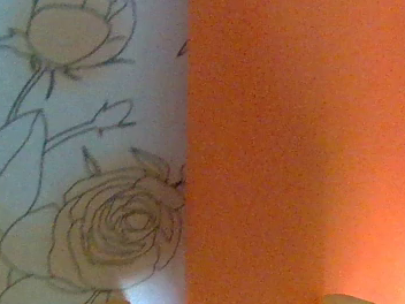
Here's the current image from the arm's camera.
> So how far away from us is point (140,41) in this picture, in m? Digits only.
0.081
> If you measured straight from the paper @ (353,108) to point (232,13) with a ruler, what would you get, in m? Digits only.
0.033
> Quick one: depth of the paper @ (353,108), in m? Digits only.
0.095
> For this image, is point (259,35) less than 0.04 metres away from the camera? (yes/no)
No.
